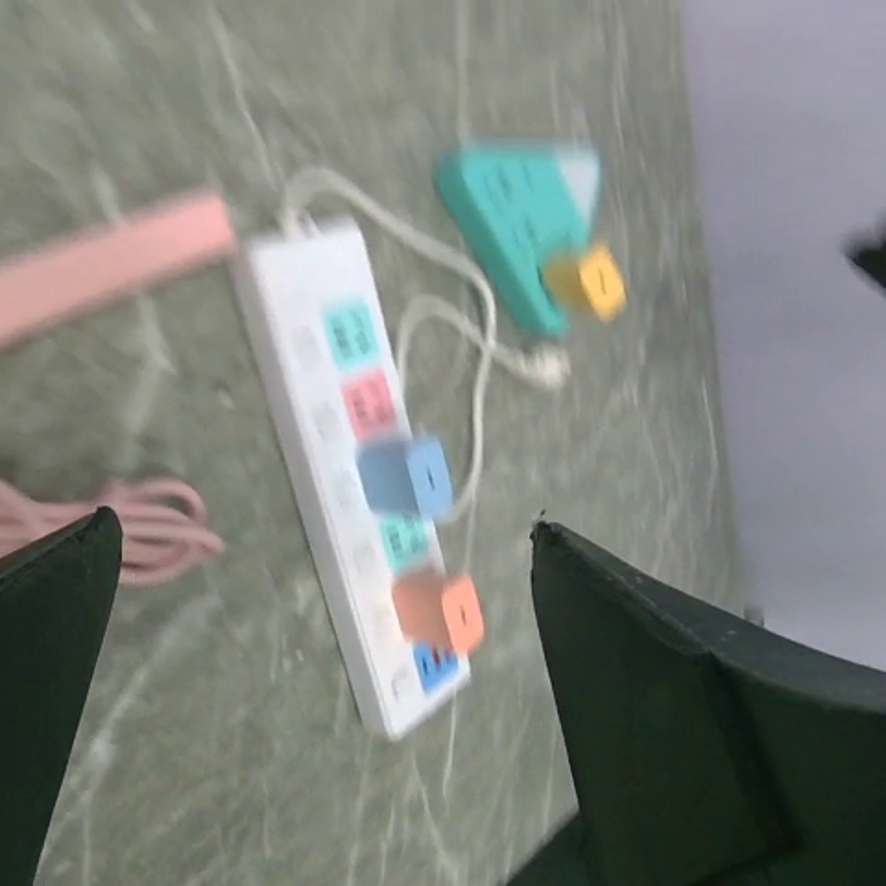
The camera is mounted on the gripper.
Q: Compared with 0.03 meters, is the yellow plug @ (586, 281) wider? (Y/N)
A: Y.
Q: Is the yellow plug @ (586, 281) sitting left or right of the orange plug @ (438, 608) in the photo?
A: Right.
Q: Is the orange plug @ (438, 608) less than 0.1 meters wide from edge to edge? (Y/N)
A: Y.
Q: What horizontal direction, left or right, takes the yellow plug @ (586, 281) to the white power strip in this picture?
A: Left.
Q: with the white power strip as reference, is the orange plug @ (438, 608) up or down in the image
A: Down.
Q: As seen in the frame, should the yellow plug @ (586, 281) be carried up or down to reach the orange plug @ (438, 608)?
A: Down.
